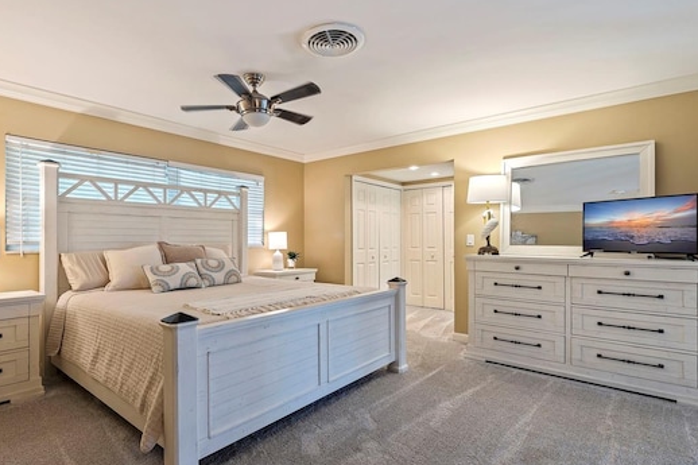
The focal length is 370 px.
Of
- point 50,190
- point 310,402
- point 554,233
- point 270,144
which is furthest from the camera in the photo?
point 270,144

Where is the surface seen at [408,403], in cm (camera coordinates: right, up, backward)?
(42, -121, -266)

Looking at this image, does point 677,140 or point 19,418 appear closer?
point 19,418

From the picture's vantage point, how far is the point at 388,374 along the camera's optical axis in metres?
3.22

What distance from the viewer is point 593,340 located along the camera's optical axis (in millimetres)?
3123

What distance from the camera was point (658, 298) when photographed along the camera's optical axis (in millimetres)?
2891

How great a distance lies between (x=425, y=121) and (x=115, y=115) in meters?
3.17

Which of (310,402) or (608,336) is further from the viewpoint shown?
(608,336)

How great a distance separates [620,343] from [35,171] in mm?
4978

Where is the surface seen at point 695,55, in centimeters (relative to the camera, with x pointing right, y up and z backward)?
(240, 122, -279)

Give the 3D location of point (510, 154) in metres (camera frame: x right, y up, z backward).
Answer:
(1.64, 0.80, -3.98)

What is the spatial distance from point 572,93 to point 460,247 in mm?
1781

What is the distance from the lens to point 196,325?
170 centimetres

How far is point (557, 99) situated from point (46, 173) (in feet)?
14.7

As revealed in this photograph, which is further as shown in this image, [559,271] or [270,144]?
[270,144]

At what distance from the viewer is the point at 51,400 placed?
2554mm

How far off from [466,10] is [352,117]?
191 centimetres

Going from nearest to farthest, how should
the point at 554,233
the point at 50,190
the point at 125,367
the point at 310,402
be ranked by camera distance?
the point at 125,367 < the point at 310,402 < the point at 50,190 < the point at 554,233

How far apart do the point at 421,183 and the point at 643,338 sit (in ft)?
13.7

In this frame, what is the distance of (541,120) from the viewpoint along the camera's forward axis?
382 cm

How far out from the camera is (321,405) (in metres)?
2.60

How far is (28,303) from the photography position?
8.57 ft

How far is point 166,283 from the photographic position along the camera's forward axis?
9.90ft
